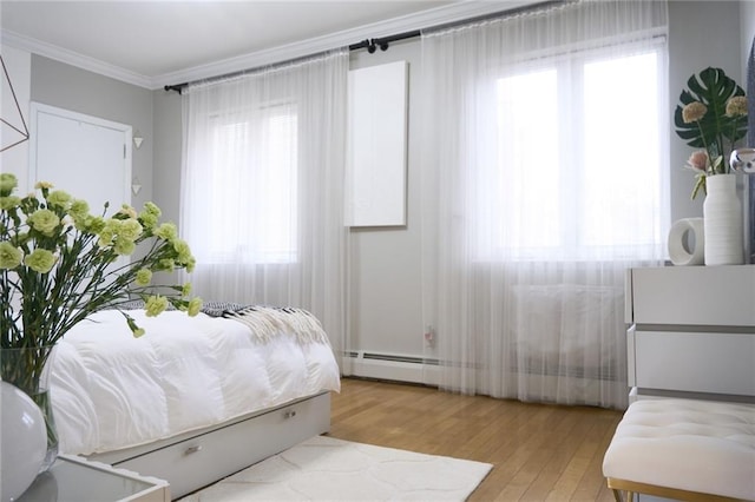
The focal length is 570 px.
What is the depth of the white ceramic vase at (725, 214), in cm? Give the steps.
Opposite edges: (721, 174), (724, 265)
Actual size ≈ 34.9 cm
Size in pixels = √((724 − 721)² + (265 − 174)²) = 91 px
Distance from the camera = focal length × actual size ÷ size in pixels = 570 × 34.9 ÷ 91 = 218.6 cm
